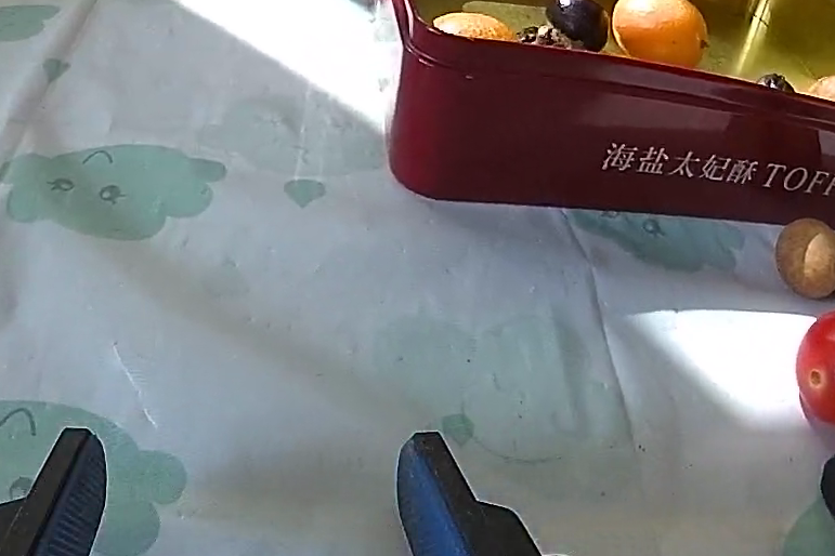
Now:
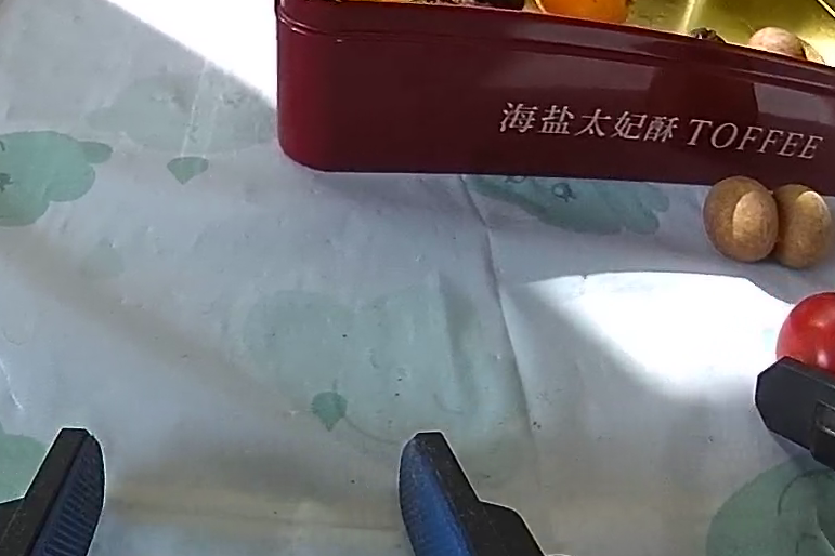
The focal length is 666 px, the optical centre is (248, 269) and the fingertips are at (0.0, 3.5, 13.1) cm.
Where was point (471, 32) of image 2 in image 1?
[573, 74]
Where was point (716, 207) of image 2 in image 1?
[789, 247]
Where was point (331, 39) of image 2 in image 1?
[455, 74]
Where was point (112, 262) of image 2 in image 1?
[235, 281]
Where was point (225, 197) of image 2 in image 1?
[345, 222]
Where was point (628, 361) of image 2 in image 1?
[716, 391]
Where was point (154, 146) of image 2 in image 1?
[268, 167]
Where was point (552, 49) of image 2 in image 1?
[645, 93]
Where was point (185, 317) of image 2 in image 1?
[314, 338]
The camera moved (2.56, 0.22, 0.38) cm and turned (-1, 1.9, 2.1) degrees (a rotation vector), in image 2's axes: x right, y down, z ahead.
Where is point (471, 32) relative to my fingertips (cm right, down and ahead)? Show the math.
Match in image 1: (573, 74)
Lens distortion: too large to triangulate
Depth ~ 14.7 cm
Right of the camera ~ 5.4 cm
Down from the camera ~ -5.7 cm
From the fingertips = (right, down, depth) - fingertips = (5.4, -5.7, 14.7) - (0.0, 3.5, 13.1) = (5.4, -9.2, 1.6) cm
Between the fingers? no
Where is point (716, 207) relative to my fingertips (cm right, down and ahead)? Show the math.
Match in image 1: (789, 247)
Lens distortion: too large to triangulate
Depth ~ 15.1 cm
Right of the camera ~ 13.0 cm
Down from the camera ~ -1.7 cm
From the fingertips = (right, down, depth) - fingertips = (13.0, -1.7, 15.1) - (0.0, 3.5, 13.1) = (13.0, -5.2, 2.0) cm
Between the fingers? no
